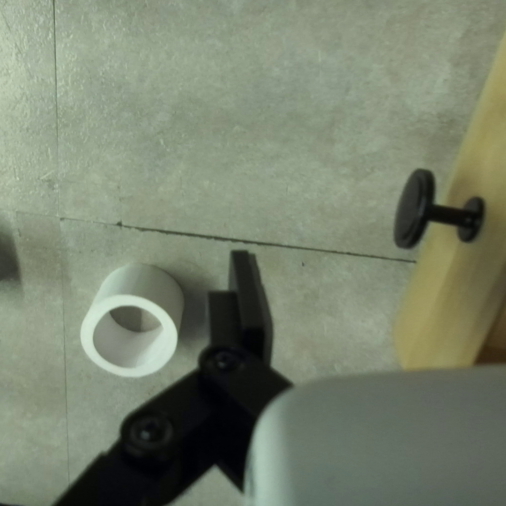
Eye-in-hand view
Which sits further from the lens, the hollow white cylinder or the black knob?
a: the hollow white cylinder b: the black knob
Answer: a: the hollow white cylinder
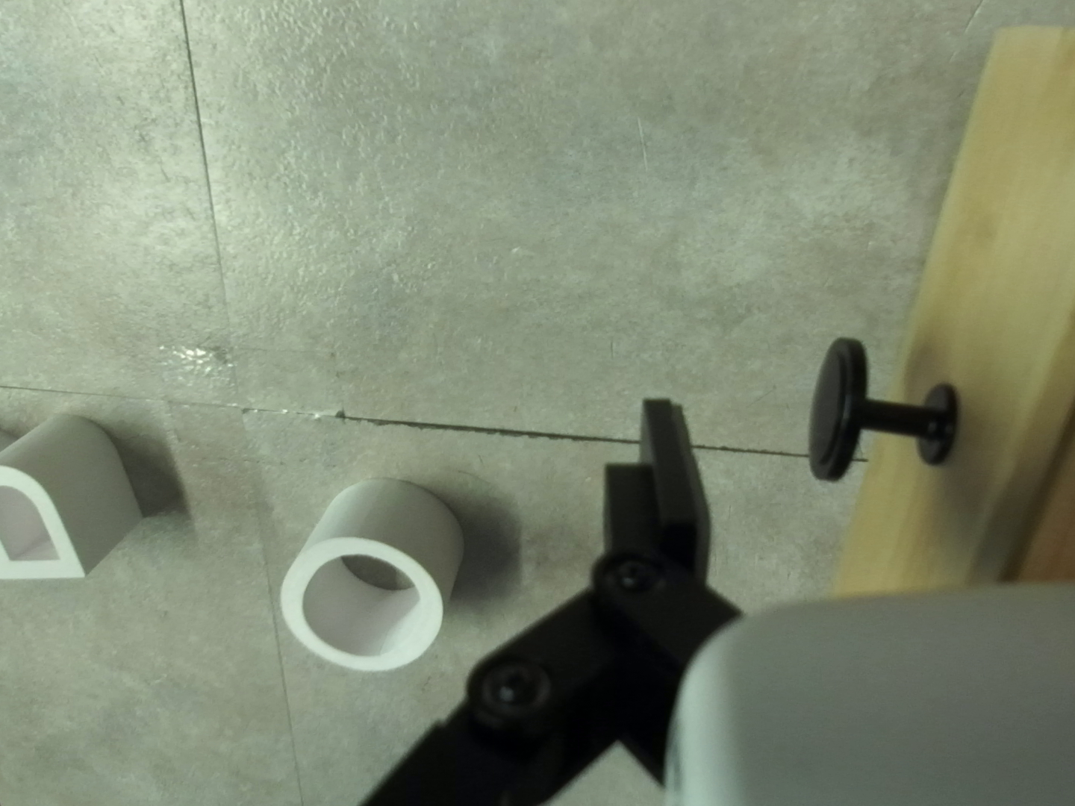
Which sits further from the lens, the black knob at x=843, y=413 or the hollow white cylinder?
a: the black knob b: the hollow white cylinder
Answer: b: the hollow white cylinder
